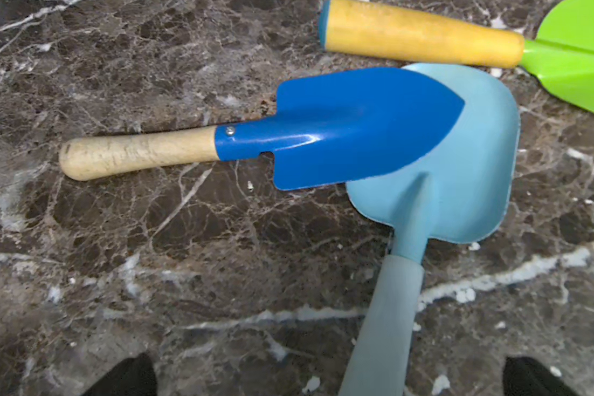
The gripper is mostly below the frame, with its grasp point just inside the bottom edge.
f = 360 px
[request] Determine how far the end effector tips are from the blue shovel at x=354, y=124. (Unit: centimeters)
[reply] Approximately 11.0 cm
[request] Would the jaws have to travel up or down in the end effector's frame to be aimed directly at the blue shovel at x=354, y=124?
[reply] Up
